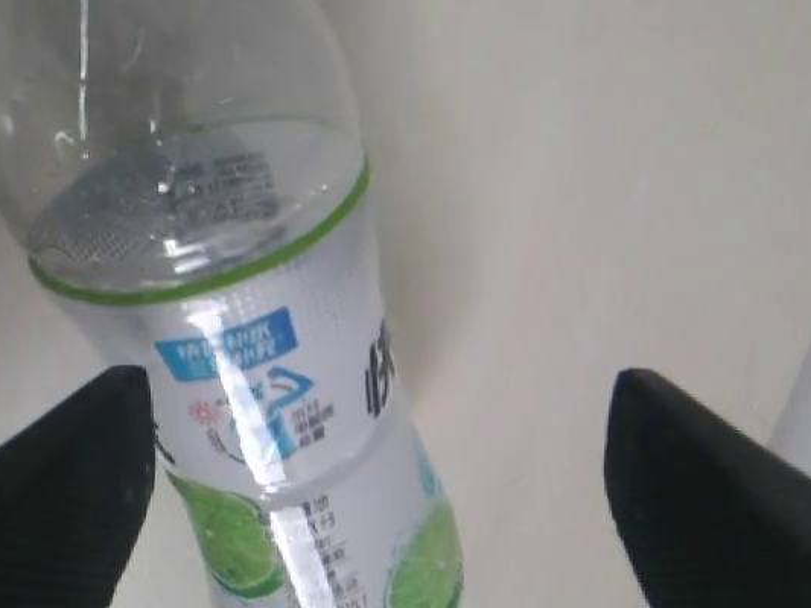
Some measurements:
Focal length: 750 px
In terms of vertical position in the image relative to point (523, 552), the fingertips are further up.
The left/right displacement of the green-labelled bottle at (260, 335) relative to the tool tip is 2 centimetres left.
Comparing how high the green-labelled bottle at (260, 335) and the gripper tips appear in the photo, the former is higher.
